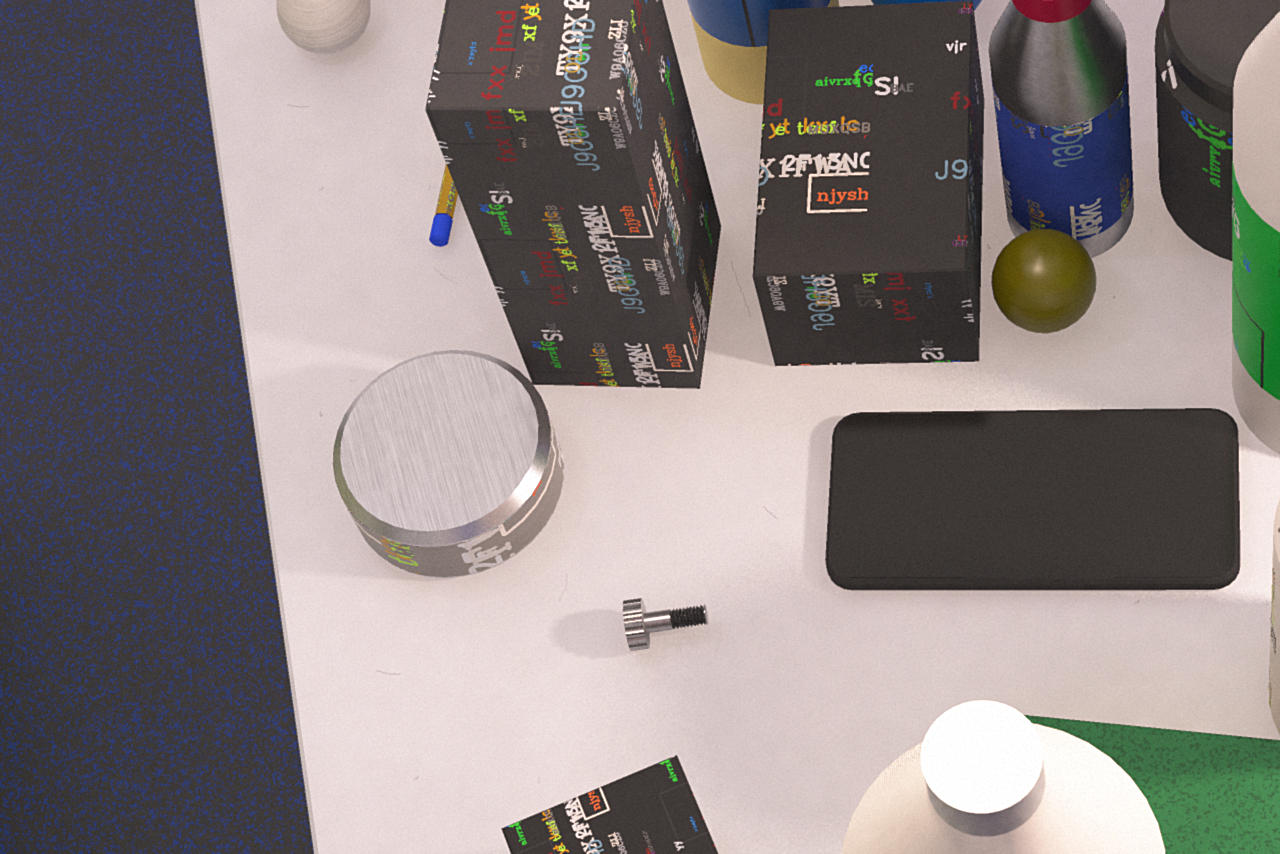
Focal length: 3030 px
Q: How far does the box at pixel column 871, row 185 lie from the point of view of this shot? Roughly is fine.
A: In camera coordinates, the box at pixel column 871, row 185 has a depth of 45 inches.
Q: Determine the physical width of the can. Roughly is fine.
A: A grasp on the can requires a jaw opening of about 3 inches.
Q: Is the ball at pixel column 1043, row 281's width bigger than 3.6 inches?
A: nope
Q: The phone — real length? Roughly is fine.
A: Measured along its longest side, the phone is about 6 inches.
